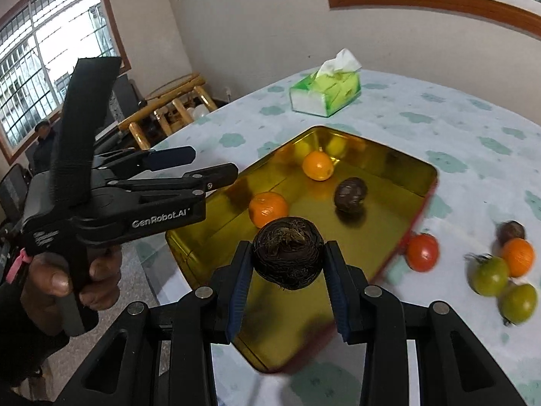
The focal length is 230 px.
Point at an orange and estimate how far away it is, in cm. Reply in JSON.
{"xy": [267, 206], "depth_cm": 23.7}
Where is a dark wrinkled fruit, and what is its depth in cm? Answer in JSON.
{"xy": [351, 191], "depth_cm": 23.6}
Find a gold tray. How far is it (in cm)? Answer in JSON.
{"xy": [286, 326], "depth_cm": 17.0}
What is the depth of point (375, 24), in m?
0.682
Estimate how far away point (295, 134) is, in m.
0.398
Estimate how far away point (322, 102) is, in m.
0.407
